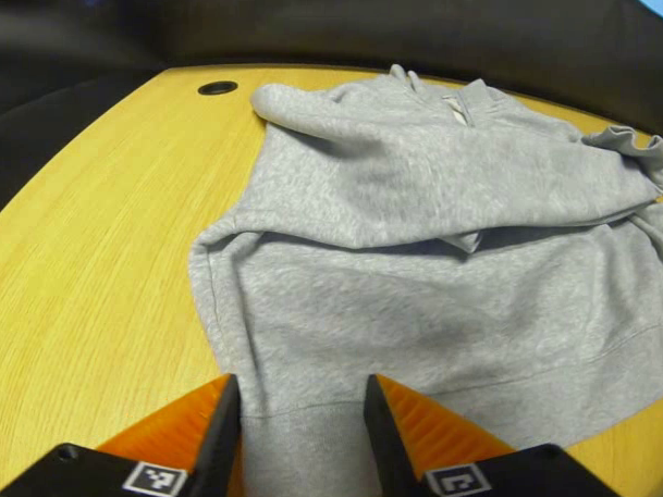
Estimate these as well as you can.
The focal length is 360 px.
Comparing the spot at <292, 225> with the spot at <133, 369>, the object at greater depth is the spot at <292, 225>.
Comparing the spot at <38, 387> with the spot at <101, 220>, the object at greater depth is the spot at <101, 220>.
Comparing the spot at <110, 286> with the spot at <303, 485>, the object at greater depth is the spot at <110, 286>.
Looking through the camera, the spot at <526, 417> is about 12.8 cm away.
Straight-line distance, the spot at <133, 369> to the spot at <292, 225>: 12.7 cm.
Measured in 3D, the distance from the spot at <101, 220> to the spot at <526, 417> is 30.0 cm.
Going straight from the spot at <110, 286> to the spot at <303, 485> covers 16.3 cm.
